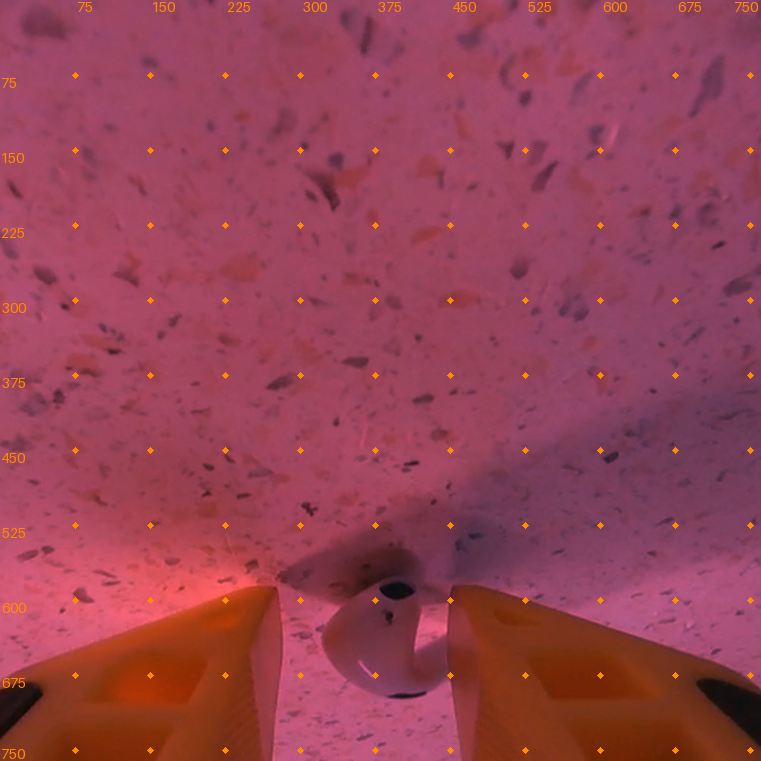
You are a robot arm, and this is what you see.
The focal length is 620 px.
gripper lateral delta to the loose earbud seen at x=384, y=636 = right by 3 mm
